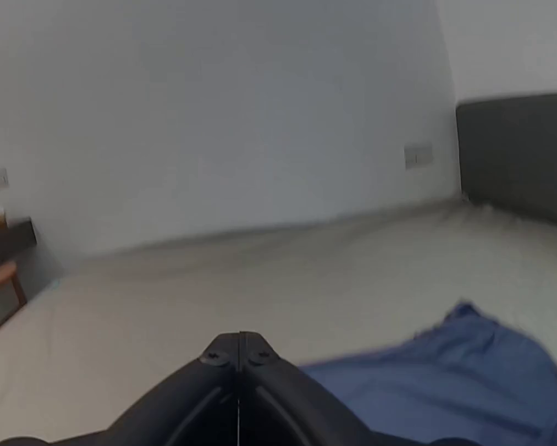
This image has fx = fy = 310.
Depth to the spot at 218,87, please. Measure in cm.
I'd say 126.1 centimetres.
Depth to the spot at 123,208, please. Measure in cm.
I'd say 132.2 centimetres.
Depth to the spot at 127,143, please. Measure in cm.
I'd say 125.5 centimetres.
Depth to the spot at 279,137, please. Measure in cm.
I'd say 135.5 centimetres.
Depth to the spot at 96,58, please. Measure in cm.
I'd say 112.9 centimetres.
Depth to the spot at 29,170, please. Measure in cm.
I'd say 119.2 centimetres.
